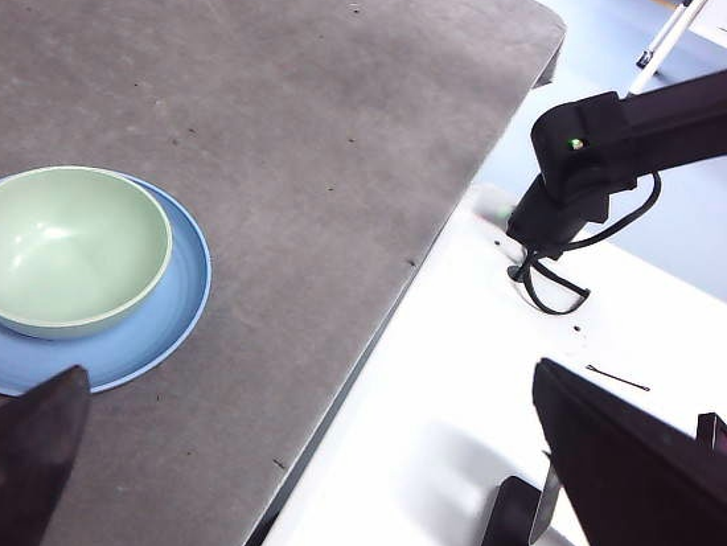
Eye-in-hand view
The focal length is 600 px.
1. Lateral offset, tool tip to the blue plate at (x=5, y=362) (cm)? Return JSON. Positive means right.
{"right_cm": -20.7}
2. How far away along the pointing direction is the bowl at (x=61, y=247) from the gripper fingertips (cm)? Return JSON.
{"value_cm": 33.0}
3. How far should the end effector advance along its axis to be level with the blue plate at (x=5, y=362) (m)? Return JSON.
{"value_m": 0.244}
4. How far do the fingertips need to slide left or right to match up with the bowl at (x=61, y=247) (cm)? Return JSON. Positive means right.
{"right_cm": -19.7}
